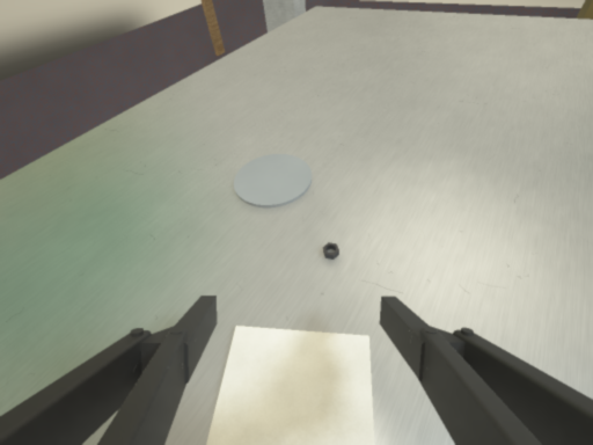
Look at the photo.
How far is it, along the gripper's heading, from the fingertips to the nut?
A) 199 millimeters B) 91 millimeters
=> B)
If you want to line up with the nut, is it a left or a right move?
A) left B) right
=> B)
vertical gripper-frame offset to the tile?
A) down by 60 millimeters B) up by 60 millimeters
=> A)
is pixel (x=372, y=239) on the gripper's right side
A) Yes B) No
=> A)
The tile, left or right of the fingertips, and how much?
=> Left by 2 millimeters.
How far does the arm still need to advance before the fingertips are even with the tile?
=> 17 millimeters.
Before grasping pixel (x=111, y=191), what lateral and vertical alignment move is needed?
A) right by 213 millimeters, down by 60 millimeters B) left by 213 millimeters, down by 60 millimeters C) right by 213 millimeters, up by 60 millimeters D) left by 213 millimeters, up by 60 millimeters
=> D)
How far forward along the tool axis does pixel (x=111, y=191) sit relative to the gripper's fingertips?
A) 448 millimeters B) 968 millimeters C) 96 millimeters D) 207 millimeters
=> D)
